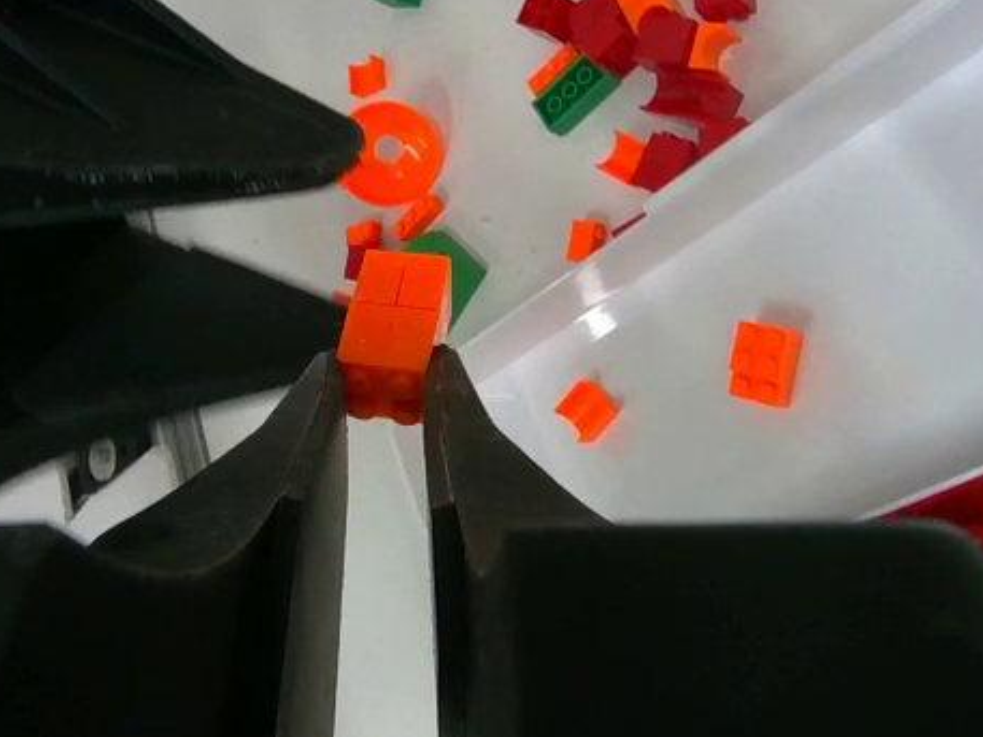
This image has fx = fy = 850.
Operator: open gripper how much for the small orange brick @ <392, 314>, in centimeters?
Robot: 1.7
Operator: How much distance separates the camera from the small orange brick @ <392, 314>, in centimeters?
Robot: 14.9
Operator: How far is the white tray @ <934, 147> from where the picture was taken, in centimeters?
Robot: 24.3
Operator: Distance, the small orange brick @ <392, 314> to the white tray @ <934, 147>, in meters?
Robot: 0.185
